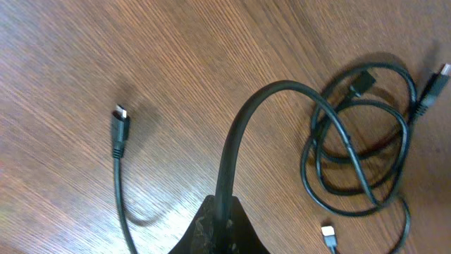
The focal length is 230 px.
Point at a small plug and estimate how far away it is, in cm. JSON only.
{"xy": [120, 117], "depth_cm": 18.0}
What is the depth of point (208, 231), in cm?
6.4
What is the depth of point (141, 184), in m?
0.205
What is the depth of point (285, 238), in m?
0.268
